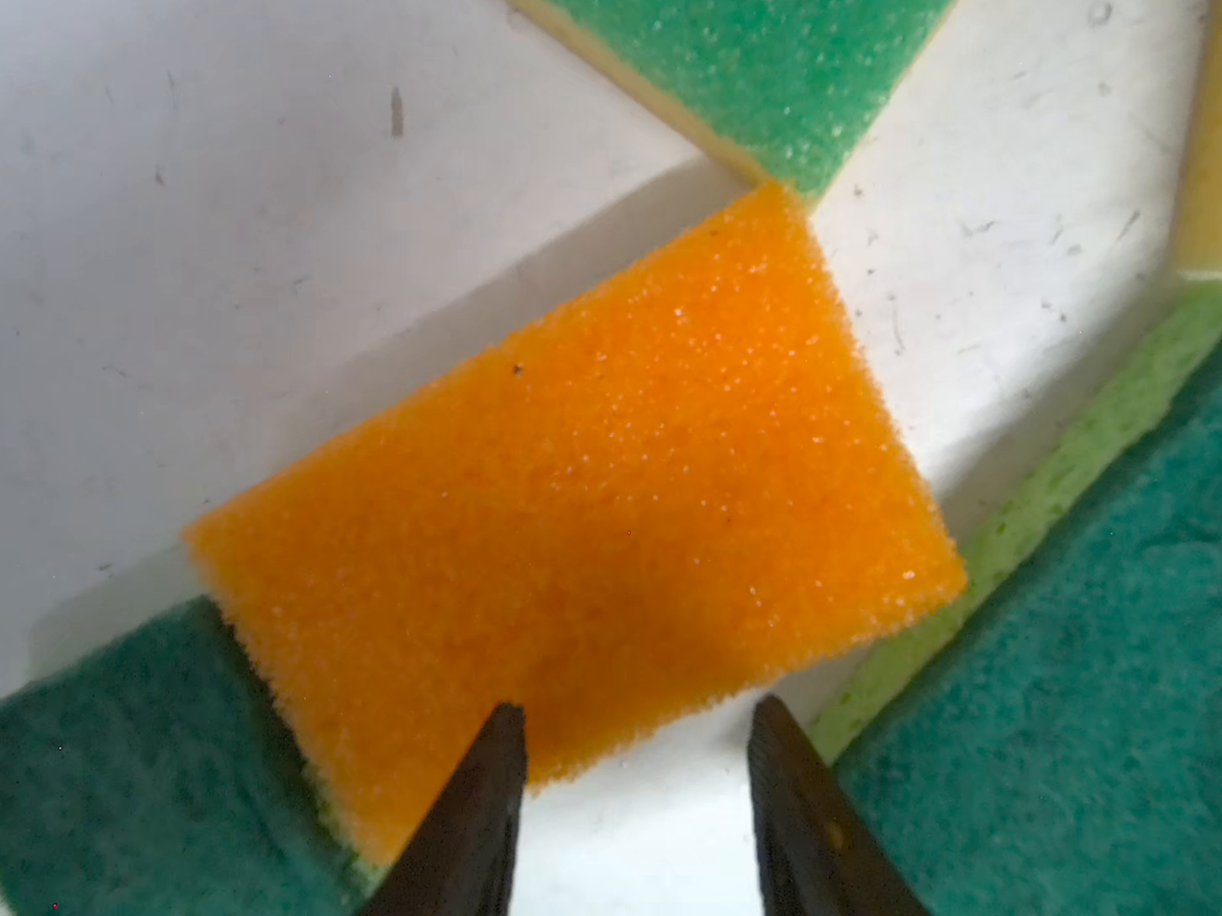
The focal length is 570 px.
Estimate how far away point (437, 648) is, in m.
0.096
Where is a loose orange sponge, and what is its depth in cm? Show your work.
Pixel: (574, 484)
Opposite edges: (275, 699), (875, 385)
Size in pixels = √((875 − 275)² + (699 − 385)²) = 677 px
Actual size ≈ 11.5 cm
Distance = focal length × actual size ÷ size in pixels = 570 × 11.5 ÷ 677 = 9.7 cm
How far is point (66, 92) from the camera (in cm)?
11.5
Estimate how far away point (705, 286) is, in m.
0.088
